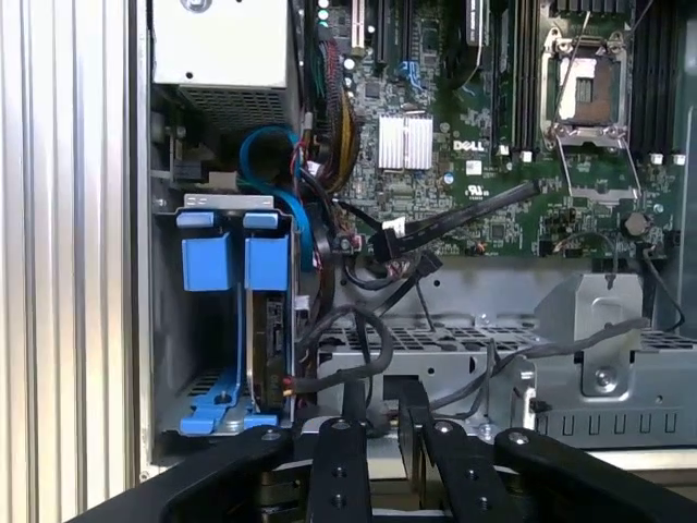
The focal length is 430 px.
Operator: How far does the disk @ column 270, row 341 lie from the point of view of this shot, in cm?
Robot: 22.5
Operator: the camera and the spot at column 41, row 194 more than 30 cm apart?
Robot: Yes.
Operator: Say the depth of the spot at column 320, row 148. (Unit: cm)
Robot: 31.7
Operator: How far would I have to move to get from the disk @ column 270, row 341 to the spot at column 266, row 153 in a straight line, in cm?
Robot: 13.7
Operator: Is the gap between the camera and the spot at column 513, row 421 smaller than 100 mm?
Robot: No.
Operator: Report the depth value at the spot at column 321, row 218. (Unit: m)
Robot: 0.282
